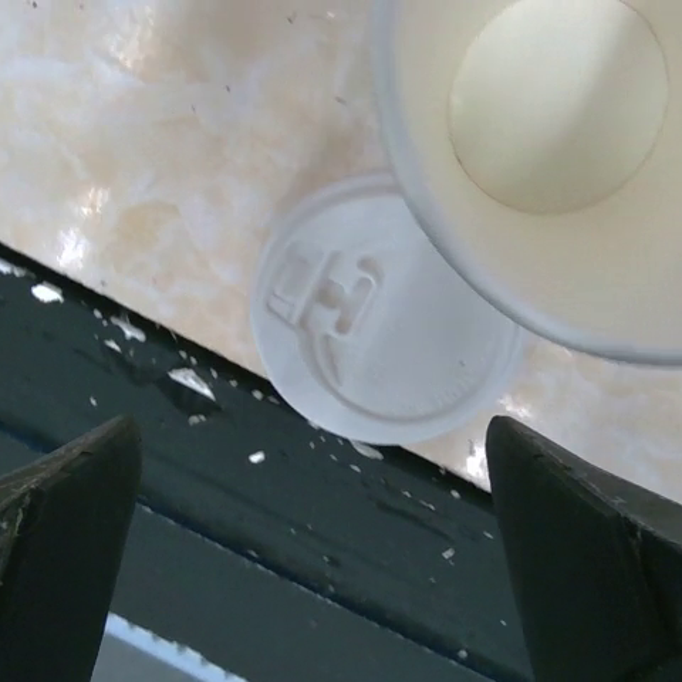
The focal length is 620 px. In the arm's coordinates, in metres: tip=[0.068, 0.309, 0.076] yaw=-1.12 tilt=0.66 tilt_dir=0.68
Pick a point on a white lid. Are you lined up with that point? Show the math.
White lid: pixel (390, 351)
Where the gripper would land if it went straight down: (347, 364)
Gap right in the image ~ 0.014 m
Gap up in the image ~ 0.004 m
Image right, in the arm's axes = (cos(yaw), sin(yaw)) = (cos(-1.12), sin(-1.12)) = (0.436, -0.900)
Image up, in the arm's axes = (-sin(yaw), cos(yaw)) = (0.900, 0.436)
Move = gap right * image right + gap up * image up = 0.014 * (0.436, -0.900) + 0.004 * (0.900, 0.436) = (0.010, -0.011) m
Goal = tip + move = (0.068, 0.309) + (0.010, -0.011) = (0.078, 0.298) m
Length of the move = sqrt(0.010**2 + (-0.011)**2) = 0.015 m
Lined up (within 0.02 m)? 0.015 < 0.02, so yes
